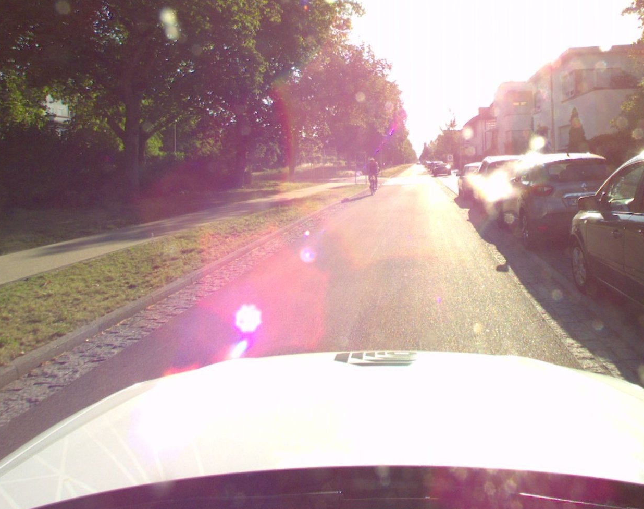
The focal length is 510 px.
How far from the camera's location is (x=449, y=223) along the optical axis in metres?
11.6

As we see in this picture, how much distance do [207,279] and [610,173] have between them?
5.25 m

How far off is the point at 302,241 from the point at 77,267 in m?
3.92

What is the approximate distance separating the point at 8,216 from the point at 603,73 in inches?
1145

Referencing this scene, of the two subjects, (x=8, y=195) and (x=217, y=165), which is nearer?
(x=8, y=195)

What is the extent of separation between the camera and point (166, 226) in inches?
469

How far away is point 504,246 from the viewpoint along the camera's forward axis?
28.3 ft

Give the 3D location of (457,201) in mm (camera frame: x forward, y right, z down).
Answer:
(17951, 4964, -1896)

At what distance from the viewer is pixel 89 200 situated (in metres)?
16.4

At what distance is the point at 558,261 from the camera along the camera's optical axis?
7.13 meters

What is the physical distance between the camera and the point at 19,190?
14611 mm

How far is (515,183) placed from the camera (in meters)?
9.11

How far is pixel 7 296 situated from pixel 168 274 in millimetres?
1823

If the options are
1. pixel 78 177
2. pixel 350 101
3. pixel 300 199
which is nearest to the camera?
pixel 78 177

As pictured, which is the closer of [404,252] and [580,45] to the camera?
[404,252]

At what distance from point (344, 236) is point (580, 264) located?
544 centimetres

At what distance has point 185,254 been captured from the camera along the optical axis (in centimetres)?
885

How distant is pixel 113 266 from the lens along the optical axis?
787 centimetres

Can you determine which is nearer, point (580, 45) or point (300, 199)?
point (300, 199)

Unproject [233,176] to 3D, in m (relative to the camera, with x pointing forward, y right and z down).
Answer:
(25.81, -4.39, -3.97)

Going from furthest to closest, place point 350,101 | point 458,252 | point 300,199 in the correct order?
point 350,101 > point 300,199 > point 458,252

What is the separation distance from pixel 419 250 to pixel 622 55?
26.2 meters

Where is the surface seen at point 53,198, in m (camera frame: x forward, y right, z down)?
(15.40, -7.72, -1.67)
